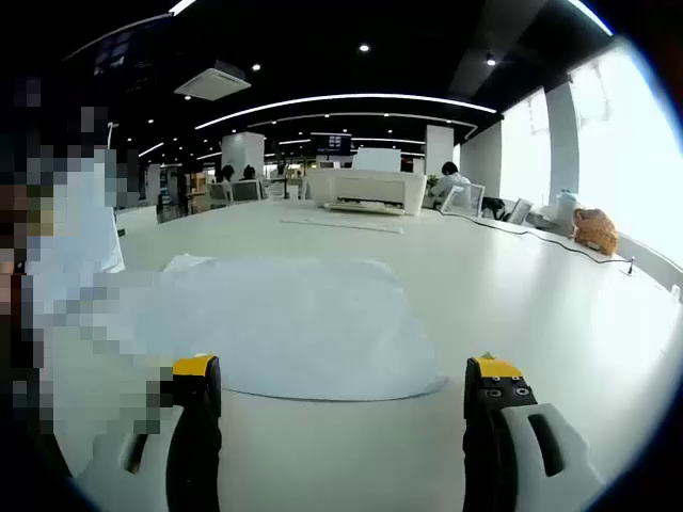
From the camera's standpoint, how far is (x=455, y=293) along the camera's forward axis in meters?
0.209

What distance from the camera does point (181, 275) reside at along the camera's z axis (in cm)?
21.8

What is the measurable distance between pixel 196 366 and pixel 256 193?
10.117ft

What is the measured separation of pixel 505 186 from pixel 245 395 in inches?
181.65

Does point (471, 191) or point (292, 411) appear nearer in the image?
point (292, 411)

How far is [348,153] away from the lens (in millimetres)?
3100

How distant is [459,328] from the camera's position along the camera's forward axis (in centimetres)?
15.5

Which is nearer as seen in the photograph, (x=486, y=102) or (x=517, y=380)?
(x=517, y=380)

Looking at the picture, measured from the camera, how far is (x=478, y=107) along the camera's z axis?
2.845 m

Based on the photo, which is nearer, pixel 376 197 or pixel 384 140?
pixel 376 197

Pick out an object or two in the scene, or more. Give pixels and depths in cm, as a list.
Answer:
- table [512,308]: 17.4 cm
- papers [288,320]: 16.0 cm

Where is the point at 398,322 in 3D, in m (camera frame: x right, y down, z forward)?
(0.044, 0.049, 0.166)

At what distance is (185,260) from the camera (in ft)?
0.871

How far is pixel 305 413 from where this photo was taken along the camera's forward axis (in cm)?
8.9

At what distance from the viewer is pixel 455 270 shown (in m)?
0.272

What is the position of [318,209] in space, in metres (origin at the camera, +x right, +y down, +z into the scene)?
(-0.083, -0.177, 0.781)

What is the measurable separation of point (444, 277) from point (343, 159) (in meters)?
3.320

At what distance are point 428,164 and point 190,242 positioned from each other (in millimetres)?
5625
